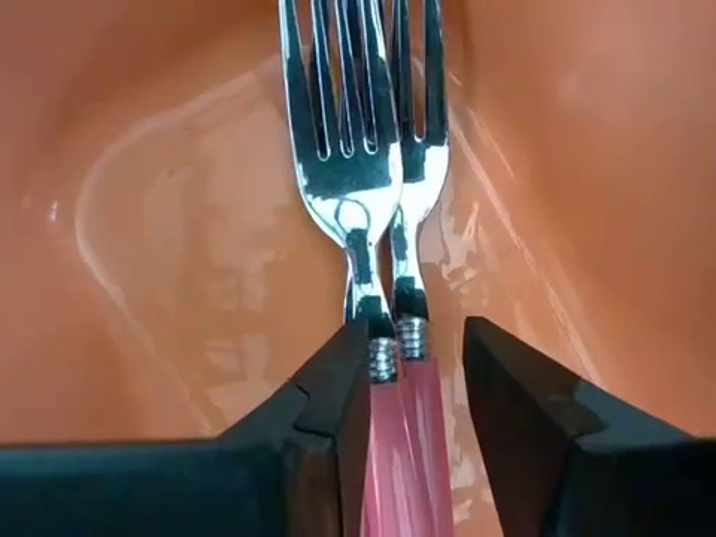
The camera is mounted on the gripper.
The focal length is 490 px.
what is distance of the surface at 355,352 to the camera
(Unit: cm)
Approximately 8.6 cm.
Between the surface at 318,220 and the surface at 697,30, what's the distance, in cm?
Approximately 8.5 cm.
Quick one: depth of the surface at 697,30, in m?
Approximately 0.083 m.
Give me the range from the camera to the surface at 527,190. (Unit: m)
Approximately 0.139 m.
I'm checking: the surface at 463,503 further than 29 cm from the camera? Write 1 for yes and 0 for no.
0
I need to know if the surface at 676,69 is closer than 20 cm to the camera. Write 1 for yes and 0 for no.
1
